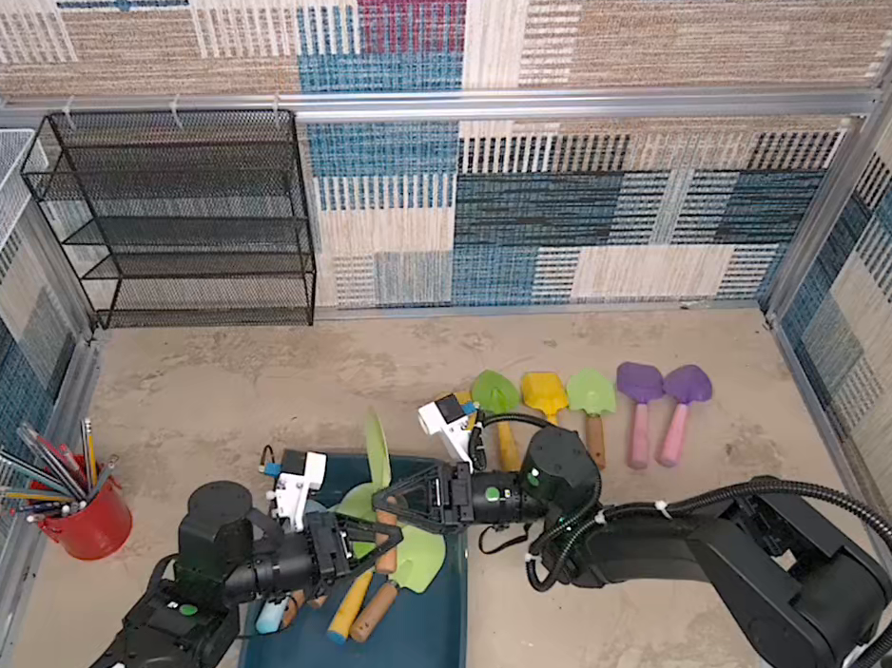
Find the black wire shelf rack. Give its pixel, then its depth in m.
(158, 216), 1.110 m
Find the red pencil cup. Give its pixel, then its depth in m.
(109, 512), 0.981 m
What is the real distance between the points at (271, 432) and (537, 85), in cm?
61.1
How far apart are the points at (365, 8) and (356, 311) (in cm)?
50.9
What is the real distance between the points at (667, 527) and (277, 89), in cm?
73.1
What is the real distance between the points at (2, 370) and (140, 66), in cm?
46.2
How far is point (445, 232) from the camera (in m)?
1.156
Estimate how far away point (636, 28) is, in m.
0.901
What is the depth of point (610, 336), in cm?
120.4
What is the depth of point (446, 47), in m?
0.916
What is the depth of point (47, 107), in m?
0.942
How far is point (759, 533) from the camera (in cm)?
56.8
